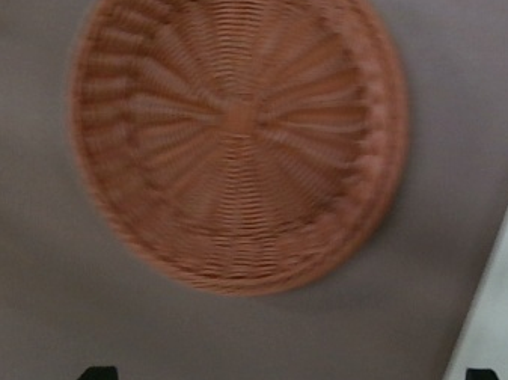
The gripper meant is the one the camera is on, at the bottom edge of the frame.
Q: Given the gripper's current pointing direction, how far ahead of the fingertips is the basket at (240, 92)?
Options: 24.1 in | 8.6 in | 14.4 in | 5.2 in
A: 14.4 in
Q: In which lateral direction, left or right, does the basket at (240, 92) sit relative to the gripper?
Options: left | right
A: left
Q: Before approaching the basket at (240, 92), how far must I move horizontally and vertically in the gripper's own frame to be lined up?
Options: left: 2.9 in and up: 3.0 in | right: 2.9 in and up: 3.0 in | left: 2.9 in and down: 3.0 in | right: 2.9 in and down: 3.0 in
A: left: 2.9 in and up: 3.0 in
